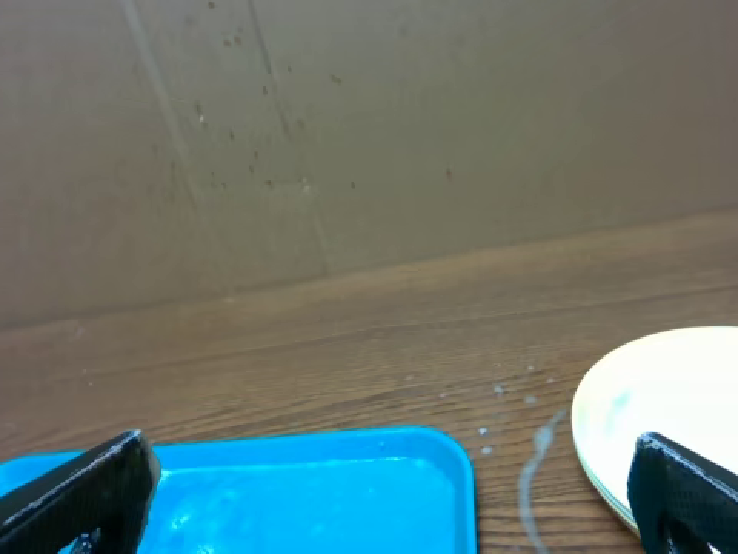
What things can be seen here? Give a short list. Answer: Blue tray, white round dish, wooden surface, wall, dark gripper fingers
How much distance separates the camera from point (365, 425), in inches? Round it. Answer: Close to 15 inches.
Is point (511, 485) nearer the camera than the point @ (362, 125), or is it the reverse? Answer: The closer one is point (511, 485).
Now find how far the point @ (362, 125) is from point (96, 43). Answer in inches. Round it. Answer: It comes to 13 inches.
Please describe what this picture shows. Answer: A blue tray and a white round dish sit on a brown wood-grain surface with some pale wet-looking marks, in front of a plain greyish-brown wall, with two dark gripper fingers at the bottom.
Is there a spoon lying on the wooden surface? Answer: No, there isn't.
From the camera, how far is point (541, 385), in inches? Round it. Answer: 15 inches or so.
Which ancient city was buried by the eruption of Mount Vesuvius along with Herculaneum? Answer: Pompeii was buried in the eruption in AD 79.
